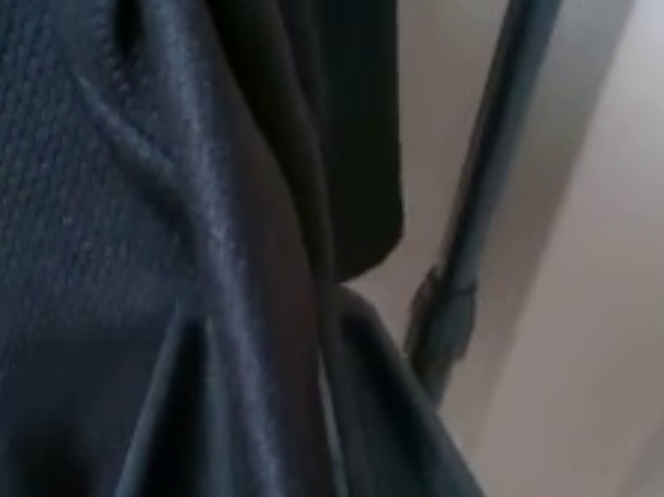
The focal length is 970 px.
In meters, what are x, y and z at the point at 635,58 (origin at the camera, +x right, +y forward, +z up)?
(0.179, 0.620, 0.112)

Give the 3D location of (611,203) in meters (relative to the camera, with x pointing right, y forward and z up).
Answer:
(0.186, 0.687, 0.028)

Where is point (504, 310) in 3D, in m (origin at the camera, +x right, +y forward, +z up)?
(0.137, 0.802, -0.052)

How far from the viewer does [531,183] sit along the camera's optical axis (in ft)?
2.362

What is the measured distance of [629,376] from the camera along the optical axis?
76.7cm

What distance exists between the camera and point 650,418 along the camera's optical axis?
777 millimetres

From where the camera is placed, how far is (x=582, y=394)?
0.805 metres

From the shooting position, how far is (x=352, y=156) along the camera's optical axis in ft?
2.213

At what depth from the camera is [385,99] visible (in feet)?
2.159

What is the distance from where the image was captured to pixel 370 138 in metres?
0.671

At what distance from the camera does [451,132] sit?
0.767 m

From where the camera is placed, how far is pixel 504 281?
0.785 meters
